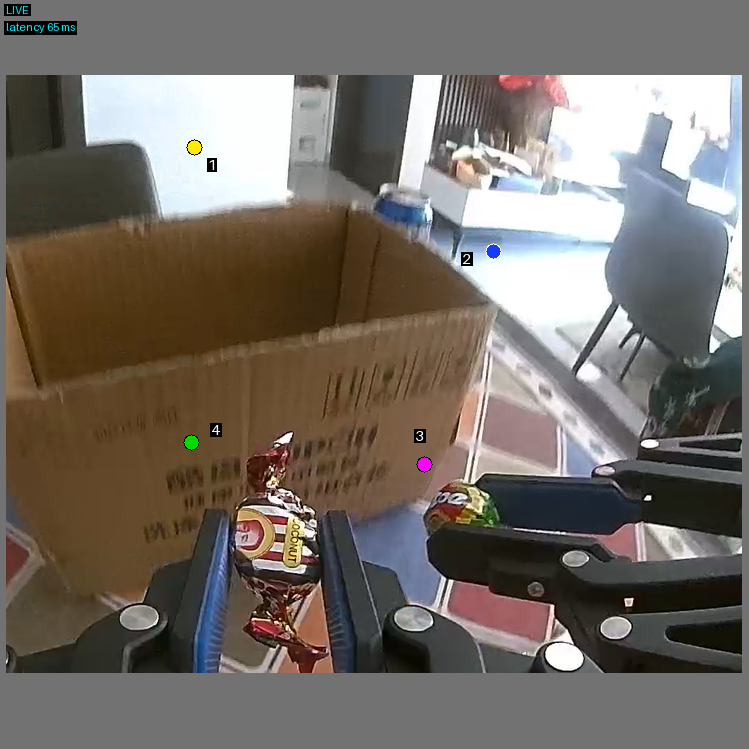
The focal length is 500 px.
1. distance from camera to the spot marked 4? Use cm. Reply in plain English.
The distance between the camera and the spot marked 4 comes out to 18 centimeters.
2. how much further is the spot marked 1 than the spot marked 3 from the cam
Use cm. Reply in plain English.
The range offset of the spot marked 1 beyond the spot marked 3 is 96 centimeters.
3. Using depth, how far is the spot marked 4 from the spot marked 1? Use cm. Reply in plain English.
Measured in 3D, the distance from the spot marked 4 to the spot marked 1 is 132 centimeters.
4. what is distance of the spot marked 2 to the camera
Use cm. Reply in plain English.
In camera coordinates, the spot marked 2 has a depth of 266 centimeters.
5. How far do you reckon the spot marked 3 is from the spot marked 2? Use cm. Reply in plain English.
The estimated distance from the spot marked 2 to the spot marked 3 is 256 centimeters.
